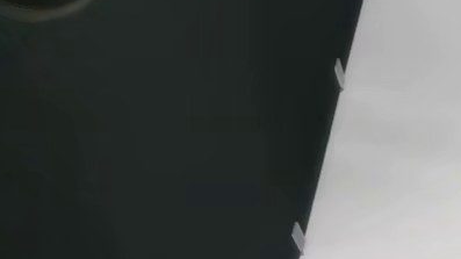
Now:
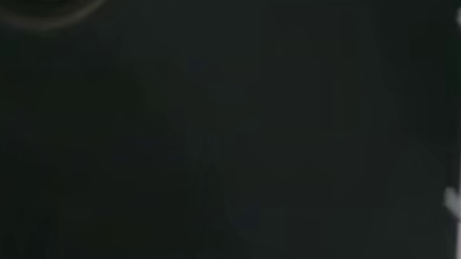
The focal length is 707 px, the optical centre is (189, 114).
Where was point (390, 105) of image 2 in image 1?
[264, 138]
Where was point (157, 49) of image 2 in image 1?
[68, 46]
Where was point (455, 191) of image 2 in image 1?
[303, 226]
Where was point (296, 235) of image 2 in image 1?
[162, 248]
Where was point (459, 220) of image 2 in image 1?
[302, 253]
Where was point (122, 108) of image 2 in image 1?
[24, 99]
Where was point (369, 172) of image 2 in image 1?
[236, 198]
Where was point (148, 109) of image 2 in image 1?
[48, 104]
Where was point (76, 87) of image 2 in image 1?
out of view
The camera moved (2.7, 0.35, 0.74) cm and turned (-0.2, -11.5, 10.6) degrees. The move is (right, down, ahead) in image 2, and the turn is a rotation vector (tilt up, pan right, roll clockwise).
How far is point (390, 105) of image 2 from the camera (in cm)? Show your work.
In image 1: (264, 138)
Lens distortion: small
Corrected for the turn = (264, 138) rotated by (0.2, 11.5, -10.6) degrees = (415, 108)
Shift in x = 415 - 390 = 25 px
Pixels from centre = 415 - 189 = 226 px
Depth = (focal length * move right - pixels from centre * move ahead) / shift = (707 * 2.7 - 226 * 0.74) / 25 = (1908.9 - 167.24) / 25 = 1741.66 / 25 = 69.7 cm
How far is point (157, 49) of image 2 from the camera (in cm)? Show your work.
In image 1: (68, 46)
Lens distortion: small
Corrected for the turn = (68, 46) rotated by (0.2, 11.5, -10.6) degrees = (200, 55)
Shift in x = 200 - 157 = 43 px
Pixels from centre = 200 - 189 = 11 px
Depth = (focal length * move right - pixels from centre * move ahead) / shift = (707 * 2.7 - 11 * 0.74) / 43 = (1908.9 - 8.14) / 43 = 1900.76 / 43 = 44.2 cm
